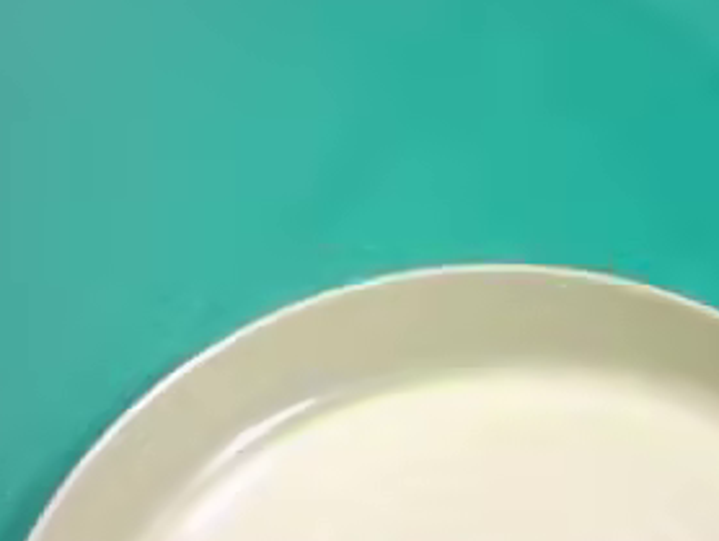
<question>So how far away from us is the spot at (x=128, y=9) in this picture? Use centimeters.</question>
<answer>32.8</answer>
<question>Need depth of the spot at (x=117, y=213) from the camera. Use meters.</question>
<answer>0.292</answer>
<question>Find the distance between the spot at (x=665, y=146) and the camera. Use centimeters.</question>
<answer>30.3</answer>
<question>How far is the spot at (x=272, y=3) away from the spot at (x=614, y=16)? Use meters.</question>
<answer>0.086</answer>
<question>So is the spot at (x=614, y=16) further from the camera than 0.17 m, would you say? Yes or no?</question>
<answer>Yes</answer>
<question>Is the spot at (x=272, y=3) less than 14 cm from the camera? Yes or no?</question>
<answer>No</answer>
